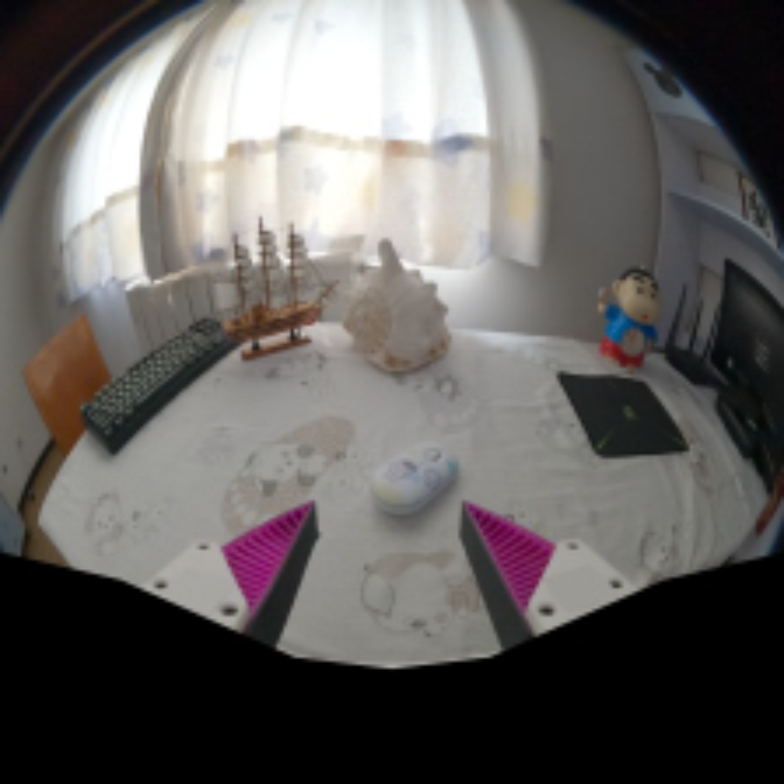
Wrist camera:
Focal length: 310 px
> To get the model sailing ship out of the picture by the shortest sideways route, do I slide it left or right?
left
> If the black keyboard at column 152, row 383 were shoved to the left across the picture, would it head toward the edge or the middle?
the edge
